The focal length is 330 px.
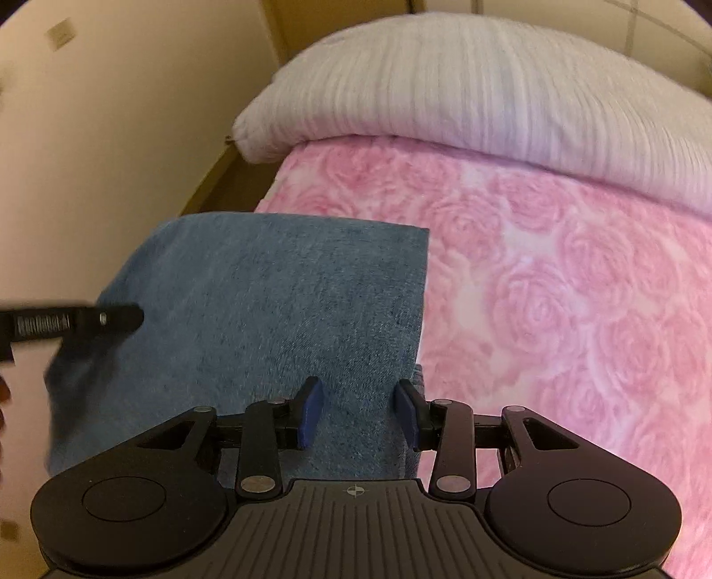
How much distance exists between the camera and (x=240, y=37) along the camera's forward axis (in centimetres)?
131.0

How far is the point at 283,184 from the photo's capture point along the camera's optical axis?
1.562ft

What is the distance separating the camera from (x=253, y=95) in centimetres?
165.0

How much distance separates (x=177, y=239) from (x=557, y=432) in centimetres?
24.8

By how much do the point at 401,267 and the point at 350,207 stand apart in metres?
0.274

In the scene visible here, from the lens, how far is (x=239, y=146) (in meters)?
0.561

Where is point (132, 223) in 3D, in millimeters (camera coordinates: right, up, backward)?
(-888, 344, -1084)

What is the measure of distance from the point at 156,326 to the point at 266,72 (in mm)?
2179

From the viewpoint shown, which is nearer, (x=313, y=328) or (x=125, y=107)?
(x=313, y=328)

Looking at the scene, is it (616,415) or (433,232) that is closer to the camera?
(616,415)

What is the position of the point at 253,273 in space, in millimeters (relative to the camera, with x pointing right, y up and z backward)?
(-60, 21, -190)

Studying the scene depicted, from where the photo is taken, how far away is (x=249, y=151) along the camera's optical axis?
56.4 centimetres

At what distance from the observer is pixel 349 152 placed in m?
0.482

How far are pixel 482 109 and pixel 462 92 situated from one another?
1.50 inches

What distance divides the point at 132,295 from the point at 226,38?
180.8 cm

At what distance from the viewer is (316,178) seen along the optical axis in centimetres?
46.7

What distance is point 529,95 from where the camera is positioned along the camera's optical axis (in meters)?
0.369

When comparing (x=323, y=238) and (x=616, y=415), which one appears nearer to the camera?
(x=323, y=238)

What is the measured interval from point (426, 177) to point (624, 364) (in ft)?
1.195

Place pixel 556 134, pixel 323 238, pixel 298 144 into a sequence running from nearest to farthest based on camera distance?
pixel 323 238 → pixel 556 134 → pixel 298 144

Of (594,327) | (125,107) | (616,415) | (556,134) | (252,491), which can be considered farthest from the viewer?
(125,107)

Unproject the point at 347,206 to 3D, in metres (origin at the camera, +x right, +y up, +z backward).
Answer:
(-0.009, 0.137, -0.430)

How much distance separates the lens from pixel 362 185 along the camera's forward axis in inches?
17.58
